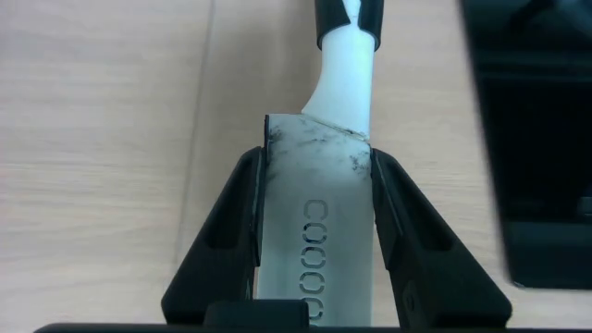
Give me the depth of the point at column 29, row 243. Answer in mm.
Roughly 179 millimeters

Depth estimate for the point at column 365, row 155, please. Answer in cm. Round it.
Roughly 13 centimeters

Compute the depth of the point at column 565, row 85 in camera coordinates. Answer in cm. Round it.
Roughly 22 centimeters

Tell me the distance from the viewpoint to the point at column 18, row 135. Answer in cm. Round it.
Roughly 20 centimeters

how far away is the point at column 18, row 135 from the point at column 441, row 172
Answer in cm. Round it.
Roughly 28 centimeters

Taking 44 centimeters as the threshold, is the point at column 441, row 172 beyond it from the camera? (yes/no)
No

